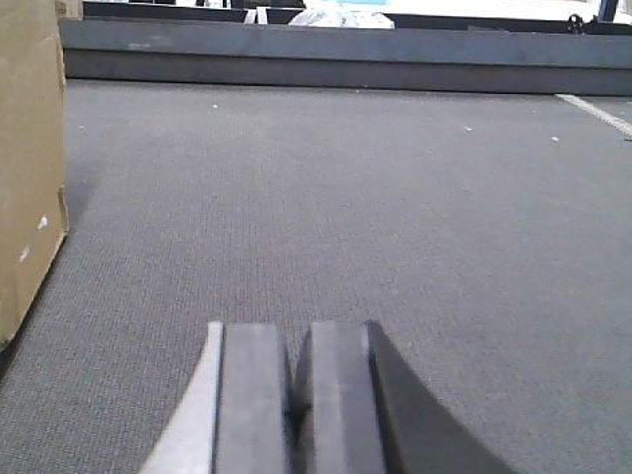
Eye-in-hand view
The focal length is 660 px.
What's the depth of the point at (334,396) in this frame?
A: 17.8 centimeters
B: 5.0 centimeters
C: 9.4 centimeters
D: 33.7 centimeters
C
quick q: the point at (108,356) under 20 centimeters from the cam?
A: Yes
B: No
B
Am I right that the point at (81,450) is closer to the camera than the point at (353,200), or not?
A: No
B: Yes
B
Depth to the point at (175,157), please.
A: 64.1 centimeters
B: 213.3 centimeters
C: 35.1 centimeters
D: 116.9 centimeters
A
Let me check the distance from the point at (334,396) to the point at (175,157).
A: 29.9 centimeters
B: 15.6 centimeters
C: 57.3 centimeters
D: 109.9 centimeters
C
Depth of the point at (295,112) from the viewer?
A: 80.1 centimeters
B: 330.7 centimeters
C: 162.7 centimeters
A
